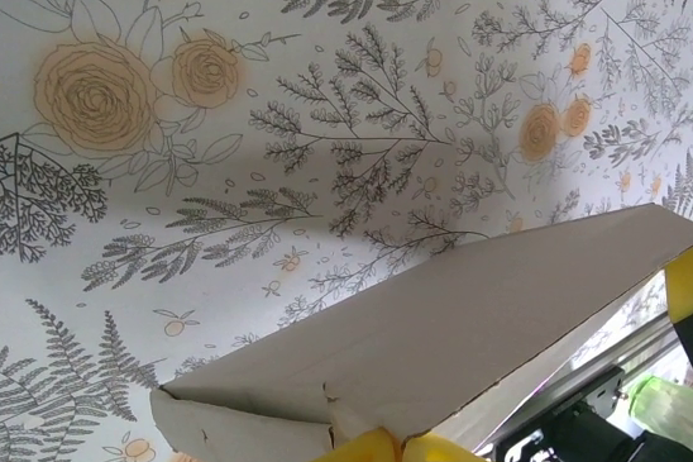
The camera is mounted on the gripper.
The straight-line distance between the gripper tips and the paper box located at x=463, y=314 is 7 centimetres.
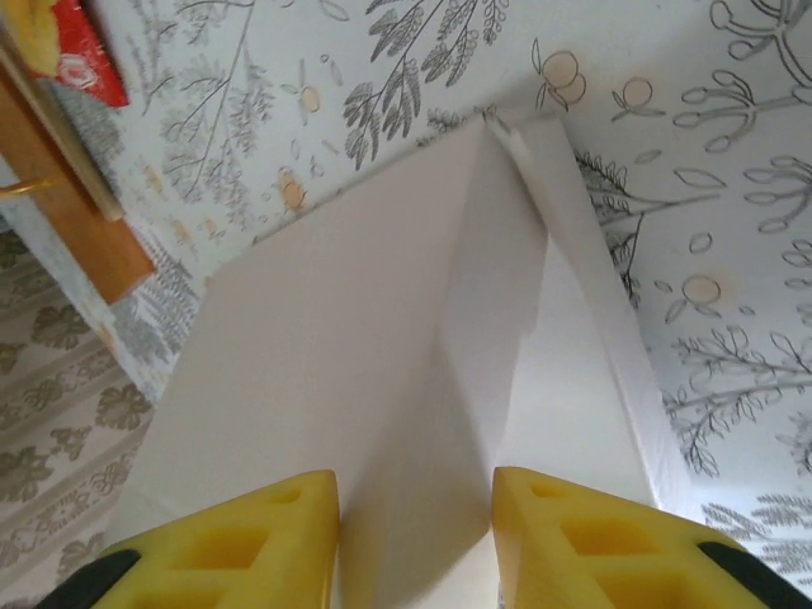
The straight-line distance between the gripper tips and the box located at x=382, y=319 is 5 centimetres.
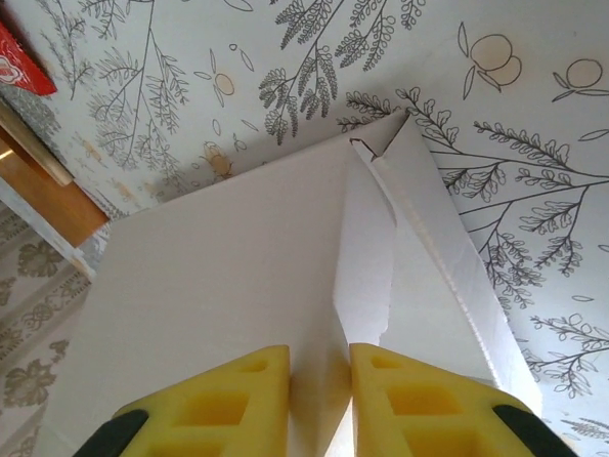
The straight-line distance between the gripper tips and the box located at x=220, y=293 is 5 centimetres.
